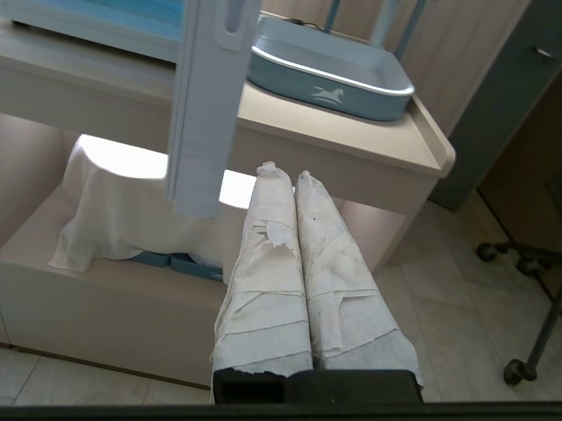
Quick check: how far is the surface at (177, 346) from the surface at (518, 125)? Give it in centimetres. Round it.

My estimate is 202 centimetres.

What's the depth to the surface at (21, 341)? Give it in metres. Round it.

It's roughly 1.03 metres from the lens.

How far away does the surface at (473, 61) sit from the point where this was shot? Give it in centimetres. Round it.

Somewhere near 119 centimetres.

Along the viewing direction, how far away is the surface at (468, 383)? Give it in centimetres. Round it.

The surface at (468, 383) sits about 148 centimetres away.

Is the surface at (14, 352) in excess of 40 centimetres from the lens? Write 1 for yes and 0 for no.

1

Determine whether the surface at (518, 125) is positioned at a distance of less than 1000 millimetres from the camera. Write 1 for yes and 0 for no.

0

